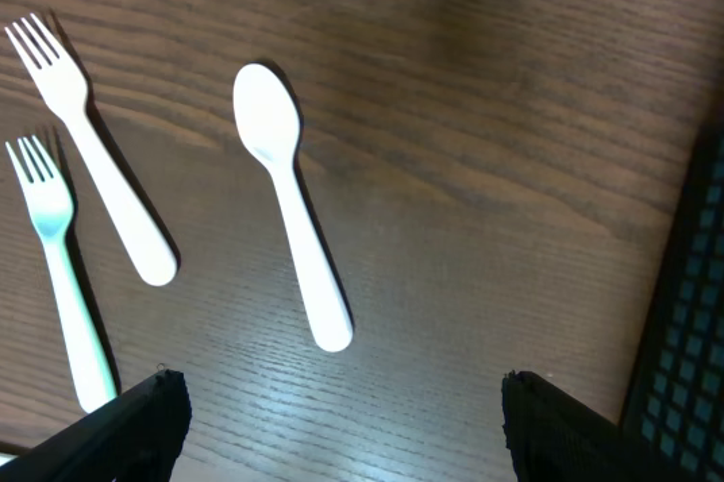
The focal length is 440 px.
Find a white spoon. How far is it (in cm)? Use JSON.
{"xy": [266, 112], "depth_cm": 23.5}
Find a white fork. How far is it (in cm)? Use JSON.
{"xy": [50, 65], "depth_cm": 24.2}
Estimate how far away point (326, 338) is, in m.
0.24
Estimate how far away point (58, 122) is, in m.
0.25
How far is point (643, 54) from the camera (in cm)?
23.4
